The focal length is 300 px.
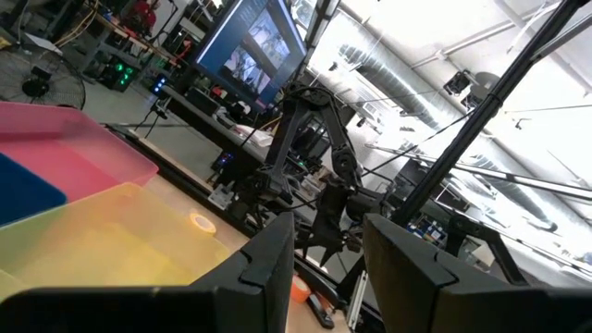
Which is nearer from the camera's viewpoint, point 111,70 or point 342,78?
point 111,70

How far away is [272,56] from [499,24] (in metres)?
2.492

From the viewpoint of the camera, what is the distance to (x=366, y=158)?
5.268 m

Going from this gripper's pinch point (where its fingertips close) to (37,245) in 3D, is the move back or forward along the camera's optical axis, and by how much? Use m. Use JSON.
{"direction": "forward", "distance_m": 0.190}

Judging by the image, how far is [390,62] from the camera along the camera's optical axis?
14.058 feet

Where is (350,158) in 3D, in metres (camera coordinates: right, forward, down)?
(0.116, 0.672, -0.026)

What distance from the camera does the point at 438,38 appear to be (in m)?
3.391

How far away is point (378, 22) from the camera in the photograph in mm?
3891

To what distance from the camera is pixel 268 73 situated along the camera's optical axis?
1418 millimetres

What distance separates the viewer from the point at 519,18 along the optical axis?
2.370 meters

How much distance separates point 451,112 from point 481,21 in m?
1.707

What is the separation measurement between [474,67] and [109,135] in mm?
3878

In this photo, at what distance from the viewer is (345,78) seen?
497.6 centimetres

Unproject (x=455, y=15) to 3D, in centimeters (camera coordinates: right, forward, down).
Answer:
(154.9, 292.5, -152.5)

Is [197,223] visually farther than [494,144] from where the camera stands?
No

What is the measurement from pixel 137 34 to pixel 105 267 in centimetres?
420.6

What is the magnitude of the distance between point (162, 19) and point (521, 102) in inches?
184.58

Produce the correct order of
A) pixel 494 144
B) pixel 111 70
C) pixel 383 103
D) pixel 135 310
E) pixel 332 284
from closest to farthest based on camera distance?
pixel 135 310 → pixel 332 284 → pixel 111 70 → pixel 494 144 → pixel 383 103

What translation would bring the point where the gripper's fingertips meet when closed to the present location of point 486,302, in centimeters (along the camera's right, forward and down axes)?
(1.9, -6.4, 0.1)

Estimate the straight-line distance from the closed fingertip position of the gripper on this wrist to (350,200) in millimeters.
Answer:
549

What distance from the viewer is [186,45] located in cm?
451.1

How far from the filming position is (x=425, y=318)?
0.209ft

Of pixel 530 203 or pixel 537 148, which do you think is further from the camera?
pixel 530 203

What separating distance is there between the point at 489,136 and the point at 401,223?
4.274 metres

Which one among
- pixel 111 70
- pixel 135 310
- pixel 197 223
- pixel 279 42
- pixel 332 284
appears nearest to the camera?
pixel 135 310

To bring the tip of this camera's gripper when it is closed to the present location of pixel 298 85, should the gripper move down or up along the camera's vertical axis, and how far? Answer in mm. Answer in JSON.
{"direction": "up", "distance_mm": 238}

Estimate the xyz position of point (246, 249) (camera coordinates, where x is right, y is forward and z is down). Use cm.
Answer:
(-1.3, 7.6, 2.0)
